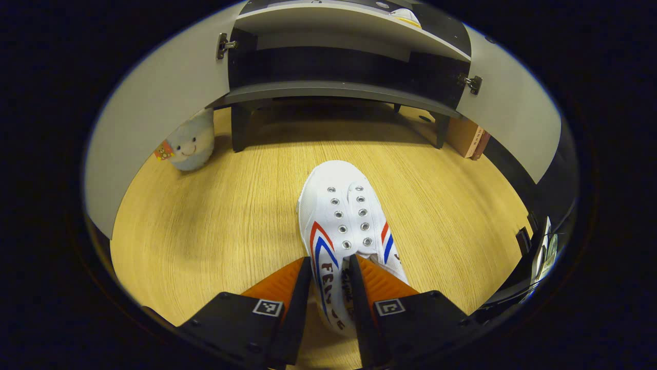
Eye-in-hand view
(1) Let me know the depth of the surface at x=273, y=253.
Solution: 16.1 cm
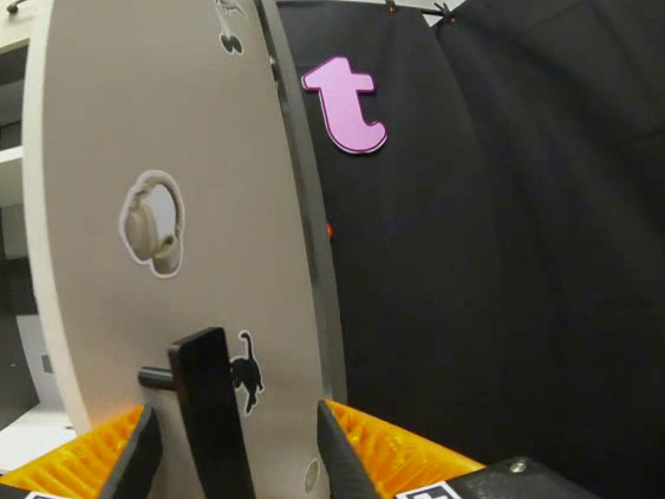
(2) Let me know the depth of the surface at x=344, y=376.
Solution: 35.7 cm
